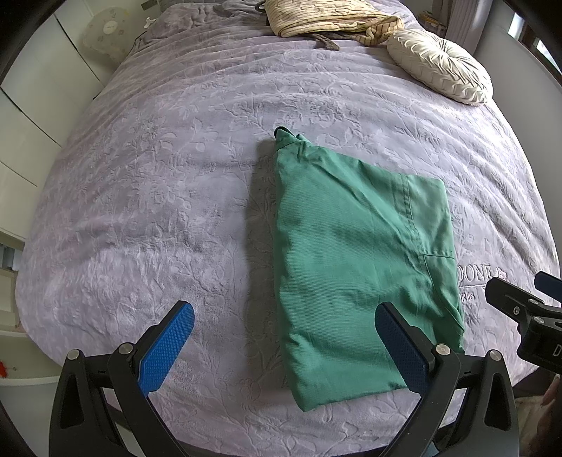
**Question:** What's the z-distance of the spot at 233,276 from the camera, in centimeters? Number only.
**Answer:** 29.3

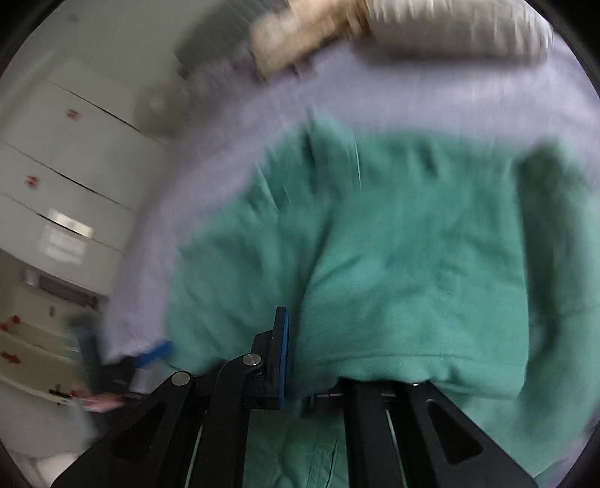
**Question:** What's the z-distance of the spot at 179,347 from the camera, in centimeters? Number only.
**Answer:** 26.7

